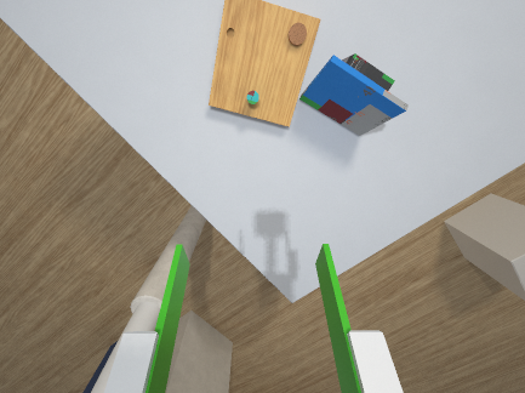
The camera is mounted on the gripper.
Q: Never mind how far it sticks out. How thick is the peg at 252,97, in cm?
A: approx. 2cm
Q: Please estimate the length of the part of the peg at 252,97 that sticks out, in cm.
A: approx. 2cm
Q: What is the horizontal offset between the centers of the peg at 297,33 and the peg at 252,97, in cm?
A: approx. 11cm
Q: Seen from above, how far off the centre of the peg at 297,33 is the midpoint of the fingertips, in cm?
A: approx. 18cm
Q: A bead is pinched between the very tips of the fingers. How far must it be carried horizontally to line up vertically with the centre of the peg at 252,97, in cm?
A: approx. 9cm
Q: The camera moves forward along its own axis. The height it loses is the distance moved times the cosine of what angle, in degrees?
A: approx. 20 degrees
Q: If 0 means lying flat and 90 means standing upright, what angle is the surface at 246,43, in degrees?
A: approx. 0 degrees
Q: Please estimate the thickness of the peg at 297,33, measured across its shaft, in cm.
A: approx. 3cm
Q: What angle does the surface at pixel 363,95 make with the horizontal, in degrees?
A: approx. 61 degrees
